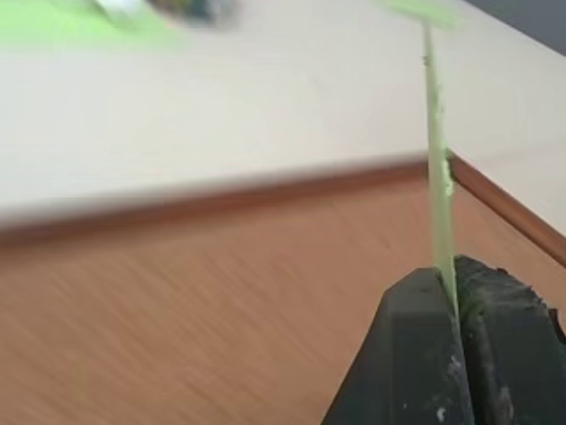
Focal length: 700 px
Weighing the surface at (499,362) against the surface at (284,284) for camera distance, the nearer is the surface at (499,362).
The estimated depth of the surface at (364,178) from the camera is 329 millimeters.
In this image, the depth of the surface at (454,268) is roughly 91 millimeters.
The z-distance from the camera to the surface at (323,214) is 292 millimeters.
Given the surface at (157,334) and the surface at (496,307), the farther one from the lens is the surface at (157,334).
